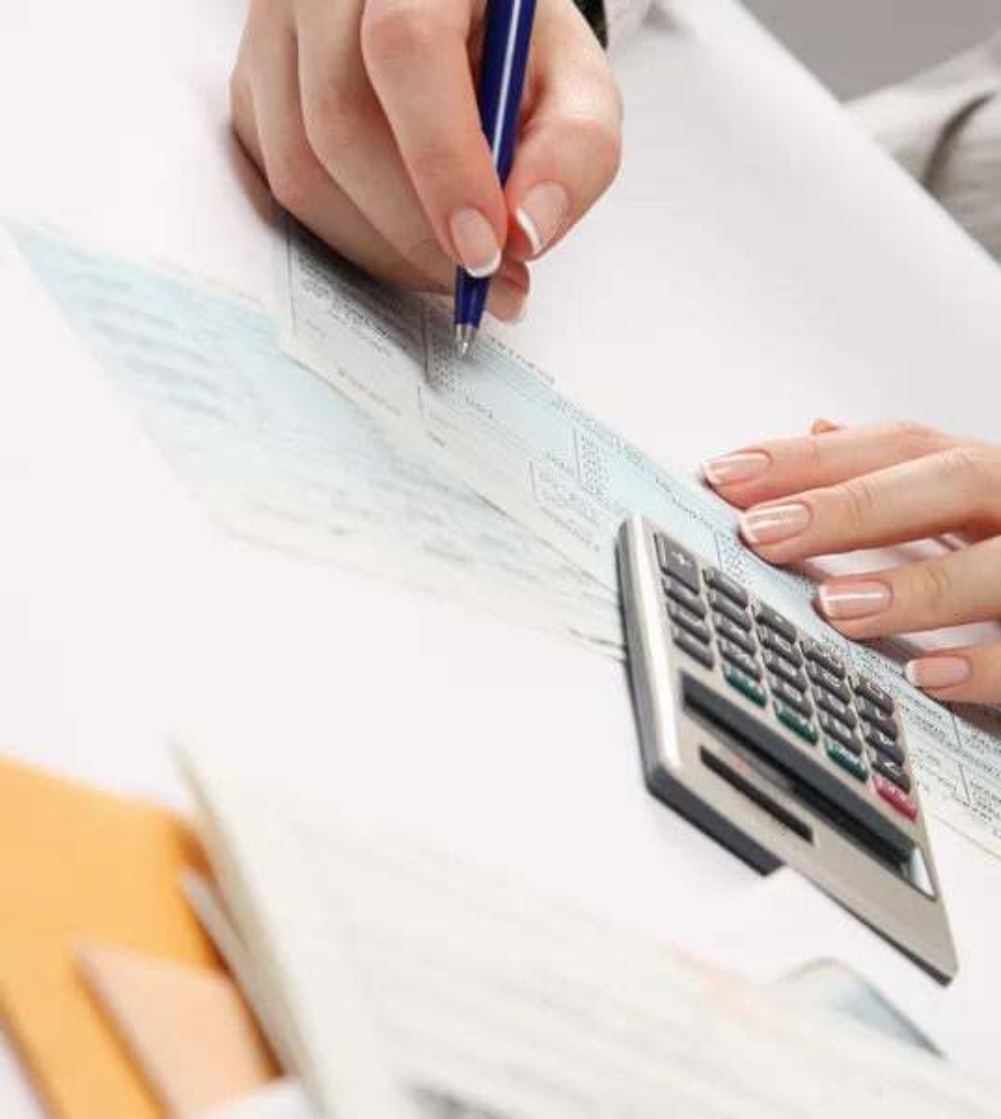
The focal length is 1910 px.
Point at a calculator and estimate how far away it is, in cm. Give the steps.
Pixel: (776, 743)
Endpoints: (619, 538), (955, 974)
Size in the image = sqrt((955 - 619)**2 + (974 - 538)**2) = 550 px
Physical size ~ 11.2 cm
Distance from the camera = focal length * physical size / size in the image = 1910 * 11.2 / 550 = 38.9 cm
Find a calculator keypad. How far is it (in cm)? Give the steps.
Pixel: (787, 674)
Endpoints: (657, 551), (914, 801)
Size in the image = sqrt((914 - 657)**2 + (801 - 551)**2) = 359 px
Physical size ~ 7.6 cm
Distance from the camera = focal length * physical size / size in the image = 1910 * 7.6 / 359 = 40.4 cm
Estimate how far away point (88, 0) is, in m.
0.47
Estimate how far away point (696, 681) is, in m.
0.38
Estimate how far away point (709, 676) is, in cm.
38.6
